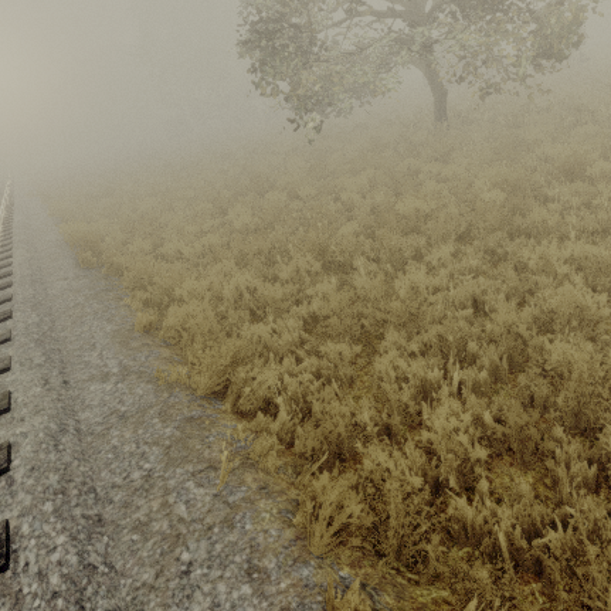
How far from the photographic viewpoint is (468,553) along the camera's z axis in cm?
333

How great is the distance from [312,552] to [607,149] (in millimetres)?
9719

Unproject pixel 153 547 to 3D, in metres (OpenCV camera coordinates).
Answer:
(-1.02, 1.58, 3.20)

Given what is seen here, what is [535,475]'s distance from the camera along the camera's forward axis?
3.73 m

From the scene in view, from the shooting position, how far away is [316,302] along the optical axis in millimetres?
6331

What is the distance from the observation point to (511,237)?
7.38 meters

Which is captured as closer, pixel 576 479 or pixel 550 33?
pixel 576 479

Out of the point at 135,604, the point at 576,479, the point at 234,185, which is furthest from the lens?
the point at 234,185

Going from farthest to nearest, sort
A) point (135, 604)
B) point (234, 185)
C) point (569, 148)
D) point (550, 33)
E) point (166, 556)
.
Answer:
point (234, 185)
point (550, 33)
point (569, 148)
point (166, 556)
point (135, 604)

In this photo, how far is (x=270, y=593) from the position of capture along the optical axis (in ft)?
9.28

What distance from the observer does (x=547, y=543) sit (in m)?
2.94

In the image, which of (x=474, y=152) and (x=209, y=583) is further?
(x=474, y=152)

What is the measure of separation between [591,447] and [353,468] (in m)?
1.88

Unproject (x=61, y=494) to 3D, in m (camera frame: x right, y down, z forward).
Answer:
(-1.92, 1.45, 3.67)

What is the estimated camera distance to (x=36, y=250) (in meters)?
12.4

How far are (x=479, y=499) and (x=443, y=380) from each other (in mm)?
1400

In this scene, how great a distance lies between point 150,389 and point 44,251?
30.6 feet

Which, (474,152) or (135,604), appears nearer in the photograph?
(135,604)

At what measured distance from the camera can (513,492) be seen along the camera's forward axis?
350 centimetres

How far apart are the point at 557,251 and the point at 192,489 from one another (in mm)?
4897

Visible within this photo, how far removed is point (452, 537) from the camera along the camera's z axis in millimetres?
3448

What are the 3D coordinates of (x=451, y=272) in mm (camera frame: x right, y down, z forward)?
(1994, -491, 6340)
